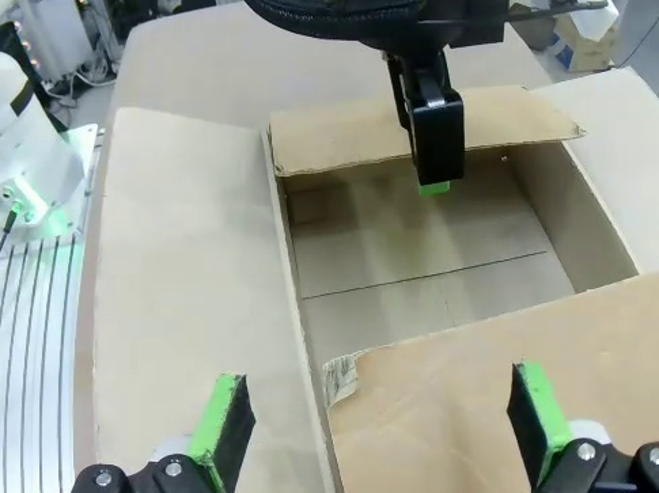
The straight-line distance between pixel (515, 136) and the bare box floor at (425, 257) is 0.152 m.
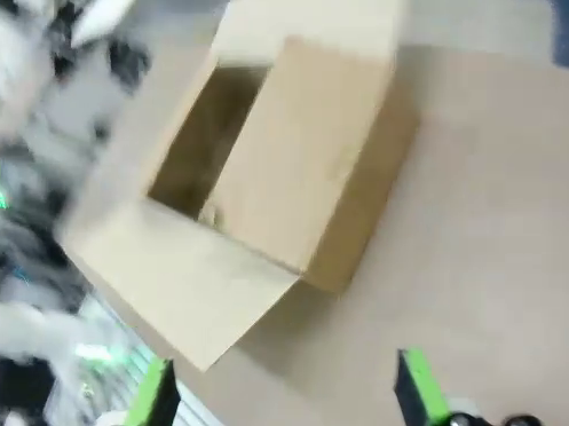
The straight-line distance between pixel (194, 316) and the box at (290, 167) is 0.180 m.
